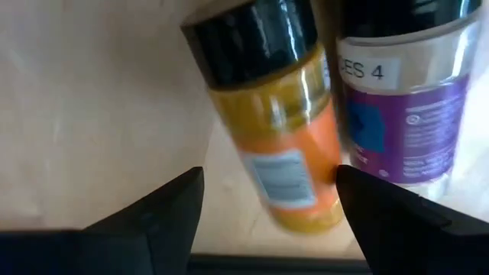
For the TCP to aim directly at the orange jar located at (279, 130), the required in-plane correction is 0.1 inches to the right and 1.1 inches up.
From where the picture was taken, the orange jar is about 3.4 inches away.
